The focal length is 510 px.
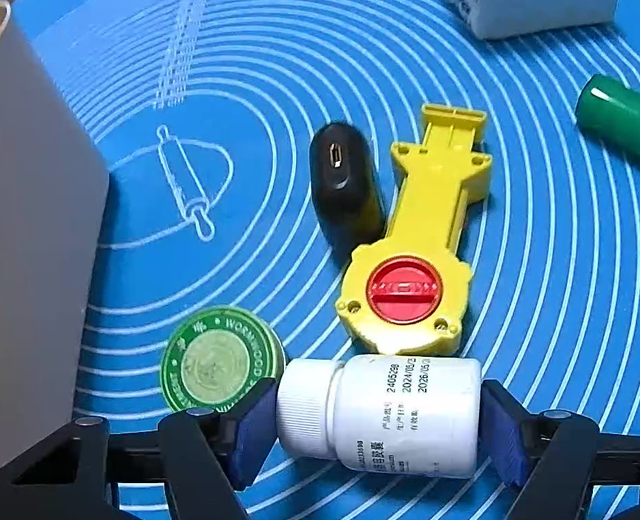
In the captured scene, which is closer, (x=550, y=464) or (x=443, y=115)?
(x=550, y=464)

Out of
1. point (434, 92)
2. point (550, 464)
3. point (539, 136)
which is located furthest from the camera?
point (434, 92)

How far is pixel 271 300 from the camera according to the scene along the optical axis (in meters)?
0.210

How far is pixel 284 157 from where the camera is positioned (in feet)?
0.800

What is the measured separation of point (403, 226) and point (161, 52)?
0.230m

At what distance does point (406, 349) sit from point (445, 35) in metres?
0.190

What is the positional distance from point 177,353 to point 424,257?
99mm

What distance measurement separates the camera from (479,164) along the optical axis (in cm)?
19.6

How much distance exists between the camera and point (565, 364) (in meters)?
0.170

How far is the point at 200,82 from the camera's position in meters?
0.287

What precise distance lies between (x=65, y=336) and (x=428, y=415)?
160mm

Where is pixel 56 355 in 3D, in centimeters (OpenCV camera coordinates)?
(-11.1, 3.9, 19.1)

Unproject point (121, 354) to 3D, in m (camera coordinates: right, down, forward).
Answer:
(-0.090, 0.041, 0.215)

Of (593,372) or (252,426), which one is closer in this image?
(252,426)

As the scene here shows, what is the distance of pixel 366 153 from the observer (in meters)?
0.187

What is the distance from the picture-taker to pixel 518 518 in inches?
2.35

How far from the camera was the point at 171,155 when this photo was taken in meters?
0.264

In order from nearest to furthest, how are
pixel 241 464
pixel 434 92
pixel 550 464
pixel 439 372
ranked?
1. pixel 550 464
2. pixel 241 464
3. pixel 439 372
4. pixel 434 92

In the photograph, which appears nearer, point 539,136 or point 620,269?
point 620,269

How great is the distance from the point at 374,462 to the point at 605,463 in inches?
2.39

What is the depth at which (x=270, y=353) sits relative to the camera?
0.180m

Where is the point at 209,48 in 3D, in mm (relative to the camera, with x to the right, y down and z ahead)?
(-73, -135, 303)

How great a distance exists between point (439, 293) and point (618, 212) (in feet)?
0.312
